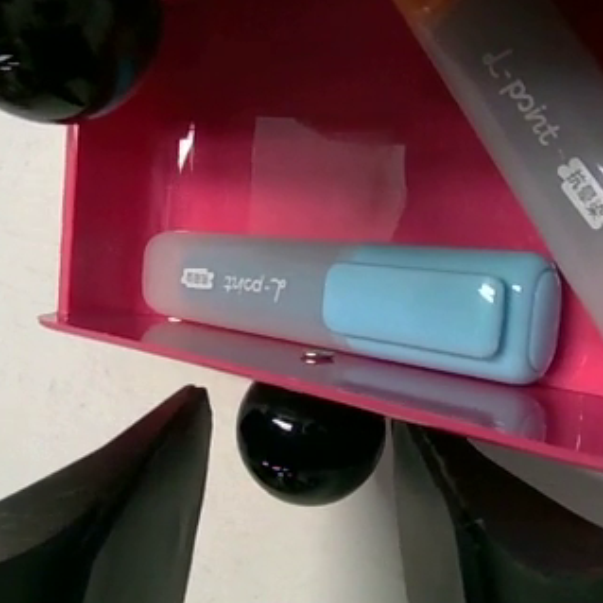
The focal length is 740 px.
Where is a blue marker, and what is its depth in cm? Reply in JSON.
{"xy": [441, 309], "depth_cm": 13.4}
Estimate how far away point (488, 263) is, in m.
0.133
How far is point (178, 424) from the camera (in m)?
0.121
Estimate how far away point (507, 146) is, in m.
0.130
